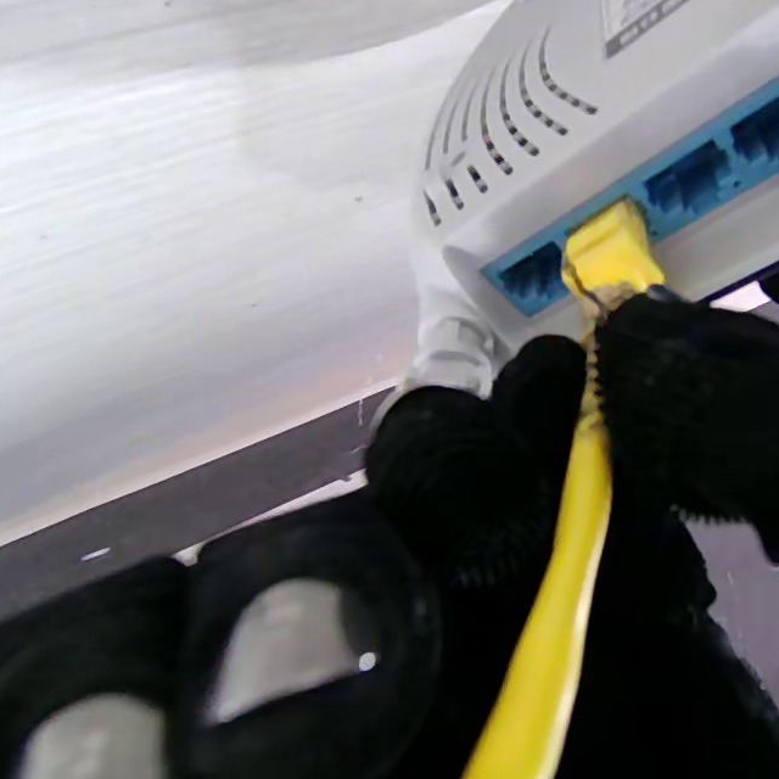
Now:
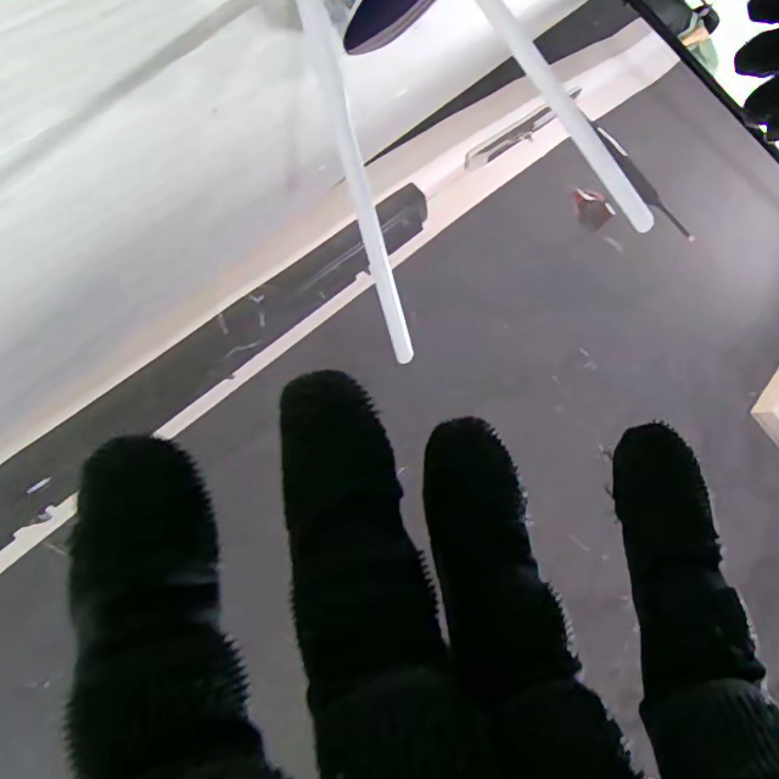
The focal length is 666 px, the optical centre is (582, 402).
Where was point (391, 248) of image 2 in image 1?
hidden
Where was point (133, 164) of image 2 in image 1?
[215, 256]
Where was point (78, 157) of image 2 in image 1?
[102, 245]
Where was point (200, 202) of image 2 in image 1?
[336, 298]
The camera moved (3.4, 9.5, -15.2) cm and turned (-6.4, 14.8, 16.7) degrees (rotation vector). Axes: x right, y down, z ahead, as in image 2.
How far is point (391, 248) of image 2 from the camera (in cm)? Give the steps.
In image 1: hidden, so can't triangulate
Depth by eye: about 70.6 cm
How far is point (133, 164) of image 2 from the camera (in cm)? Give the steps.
In image 1: (215, 256)
Lens distortion: small
Without the rotation = (215, 256) rotated by (6.4, -14.8, -16.7) degrees = (-115, 305)
Shift in x = -115 - 133 = -248 px
Pixels from centre = -115 - 582 = -697 px
Depth = (focal length * move right - pixels from centre * move ahead) / shift = (666 * 3.4 - (-697) * (-15.2)) / (-248) = (2264.4 - 10594.4) / (-248) = -8330 / (-248) = 33.6 cm
